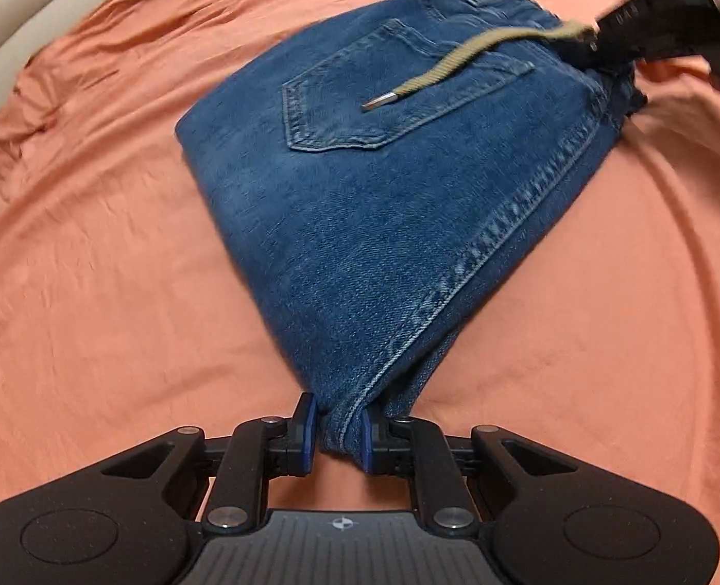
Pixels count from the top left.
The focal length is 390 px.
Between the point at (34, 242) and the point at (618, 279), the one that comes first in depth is the point at (618, 279).
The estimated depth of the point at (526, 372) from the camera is 5.8 inches.
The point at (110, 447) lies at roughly 6.3 inches from the camera.
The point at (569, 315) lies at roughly 6.0 inches from the camera.
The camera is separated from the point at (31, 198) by 13.5 inches.
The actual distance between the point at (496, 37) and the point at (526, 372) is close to 9.0 inches.
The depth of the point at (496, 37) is 8.6 inches.
